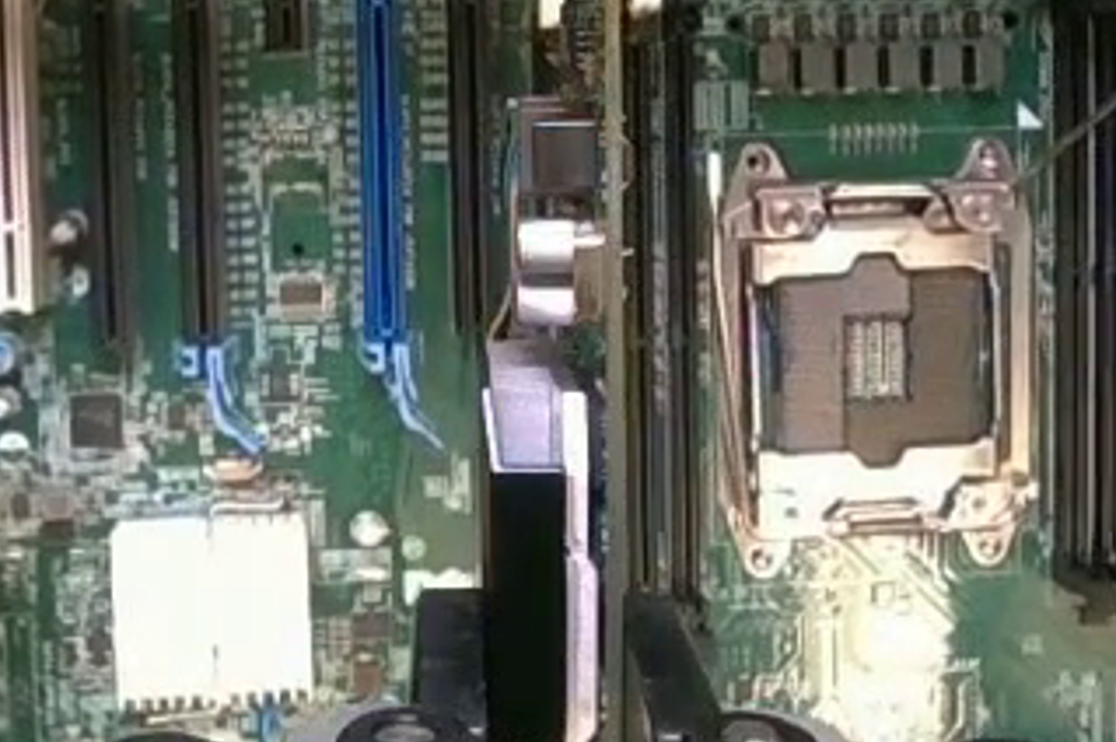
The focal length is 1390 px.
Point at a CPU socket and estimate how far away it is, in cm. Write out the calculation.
Location: (872, 316)
Edges: (872, 185), (878, 531)
Size in pixels = √((878 - 872)² + (531 - 185)²) = 346 px
Physical size ≈ 8.2 cm
Depth = focal length × physical size / size in pixels = 1390 × 8.2 / 346 = 32.9 cm
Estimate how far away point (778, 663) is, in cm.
32.8
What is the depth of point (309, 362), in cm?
31.7
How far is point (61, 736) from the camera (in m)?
0.319
